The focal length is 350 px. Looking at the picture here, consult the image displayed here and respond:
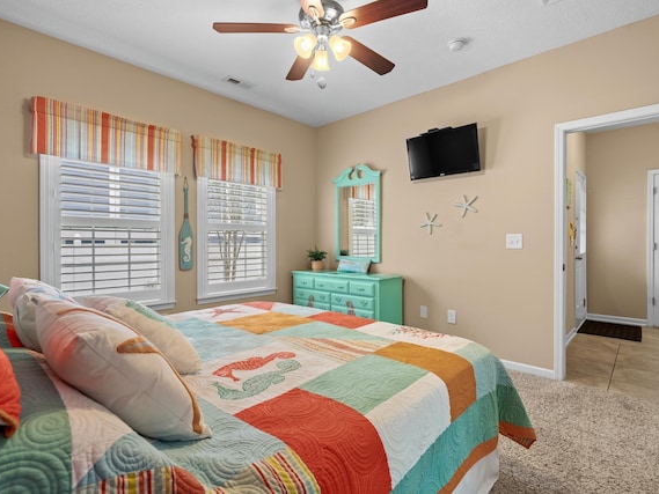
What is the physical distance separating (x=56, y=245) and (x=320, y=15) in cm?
253

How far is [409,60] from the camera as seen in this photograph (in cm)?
306

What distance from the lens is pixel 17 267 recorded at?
258 cm

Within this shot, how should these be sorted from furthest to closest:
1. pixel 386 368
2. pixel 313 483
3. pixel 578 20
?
1. pixel 578 20
2. pixel 386 368
3. pixel 313 483

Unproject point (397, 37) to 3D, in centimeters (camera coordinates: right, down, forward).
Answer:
(53, -163, 272)

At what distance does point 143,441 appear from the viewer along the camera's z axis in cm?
69

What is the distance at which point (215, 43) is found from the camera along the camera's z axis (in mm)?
2822

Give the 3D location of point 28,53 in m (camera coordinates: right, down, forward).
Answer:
(-2.19, -1.41, 2.60)

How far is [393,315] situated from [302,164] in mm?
2263

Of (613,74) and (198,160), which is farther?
(198,160)

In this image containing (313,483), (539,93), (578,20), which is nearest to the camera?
(313,483)

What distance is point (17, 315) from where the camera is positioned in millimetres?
1199

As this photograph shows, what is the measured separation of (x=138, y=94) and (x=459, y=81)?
2.99m

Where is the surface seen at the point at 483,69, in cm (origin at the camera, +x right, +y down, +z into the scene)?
(143, -164, 322)

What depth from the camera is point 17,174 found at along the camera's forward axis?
8.43 ft

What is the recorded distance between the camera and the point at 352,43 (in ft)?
7.18

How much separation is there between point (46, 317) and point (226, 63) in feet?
9.35

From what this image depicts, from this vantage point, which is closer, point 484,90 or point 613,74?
point 613,74

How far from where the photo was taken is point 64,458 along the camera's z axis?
586mm

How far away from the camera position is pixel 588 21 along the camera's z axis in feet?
8.25

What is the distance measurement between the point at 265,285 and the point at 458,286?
2.17 m

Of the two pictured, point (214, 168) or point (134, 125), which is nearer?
point (134, 125)

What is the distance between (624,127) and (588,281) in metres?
2.20
